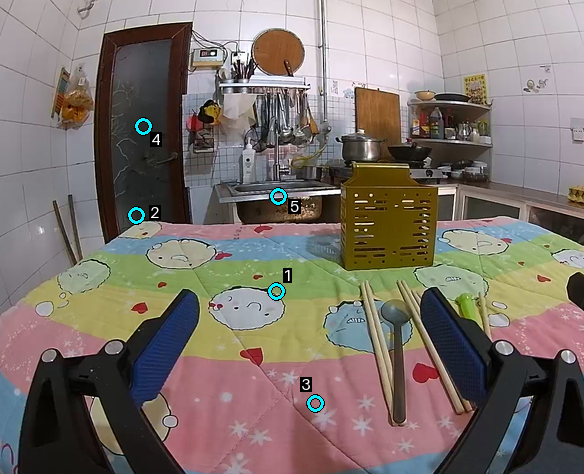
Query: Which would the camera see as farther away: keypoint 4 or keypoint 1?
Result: Keypoint 4.
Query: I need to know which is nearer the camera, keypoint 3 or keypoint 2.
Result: Keypoint 3.
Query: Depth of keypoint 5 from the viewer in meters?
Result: About 1.17 metres.
